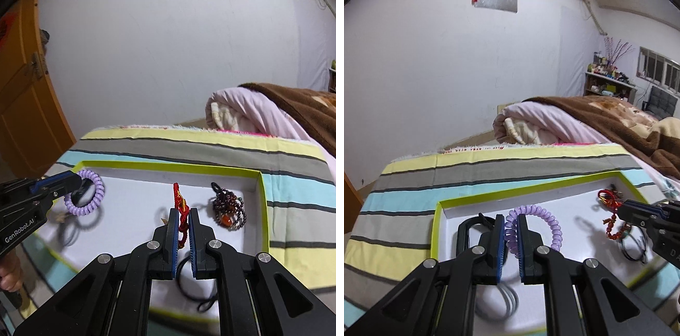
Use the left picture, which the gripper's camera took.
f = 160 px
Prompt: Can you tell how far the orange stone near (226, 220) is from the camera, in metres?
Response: 0.146 metres.

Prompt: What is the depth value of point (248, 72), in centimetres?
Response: 99.3 centimetres or so.

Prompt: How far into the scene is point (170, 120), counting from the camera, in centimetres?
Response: 124.5 centimetres from the camera.

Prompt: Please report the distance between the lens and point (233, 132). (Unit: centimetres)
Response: Roughly 27.0 centimetres from the viewpoint.

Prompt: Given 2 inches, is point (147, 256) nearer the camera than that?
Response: nope

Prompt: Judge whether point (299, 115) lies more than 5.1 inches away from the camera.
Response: yep

